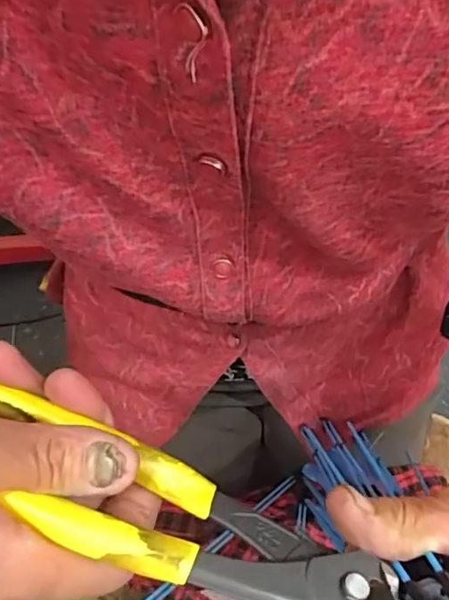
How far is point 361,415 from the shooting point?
0.51m

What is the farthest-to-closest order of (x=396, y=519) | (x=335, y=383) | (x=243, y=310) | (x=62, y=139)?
(x=335, y=383) > (x=243, y=310) > (x=62, y=139) > (x=396, y=519)

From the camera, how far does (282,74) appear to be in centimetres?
19.3

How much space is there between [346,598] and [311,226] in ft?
0.54

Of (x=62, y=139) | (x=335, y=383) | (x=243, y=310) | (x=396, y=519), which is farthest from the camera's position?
(x=335, y=383)

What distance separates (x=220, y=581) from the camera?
0.583 ft

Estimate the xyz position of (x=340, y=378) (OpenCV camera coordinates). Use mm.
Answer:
(107, 76, 506)

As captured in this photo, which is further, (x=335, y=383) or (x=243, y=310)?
(x=335, y=383)

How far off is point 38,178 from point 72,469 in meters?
0.14

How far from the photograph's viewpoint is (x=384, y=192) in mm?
266

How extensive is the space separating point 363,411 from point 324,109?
36.1 cm

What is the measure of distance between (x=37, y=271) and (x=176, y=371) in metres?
0.84

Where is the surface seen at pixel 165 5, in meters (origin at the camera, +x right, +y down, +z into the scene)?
(-0.017, -0.082, 0.175)

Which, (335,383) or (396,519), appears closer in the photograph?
(396,519)

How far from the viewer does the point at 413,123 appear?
0.22m

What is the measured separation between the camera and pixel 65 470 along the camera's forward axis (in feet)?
0.56

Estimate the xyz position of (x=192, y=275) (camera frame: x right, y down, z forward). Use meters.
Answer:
(-0.017, -0.010, 0.315)

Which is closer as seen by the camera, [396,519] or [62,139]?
[396,519]

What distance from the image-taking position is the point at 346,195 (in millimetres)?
264

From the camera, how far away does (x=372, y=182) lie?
258mm

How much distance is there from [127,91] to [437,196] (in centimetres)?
14.3

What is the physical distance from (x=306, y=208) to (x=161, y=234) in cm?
7.7

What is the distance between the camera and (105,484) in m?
0.18
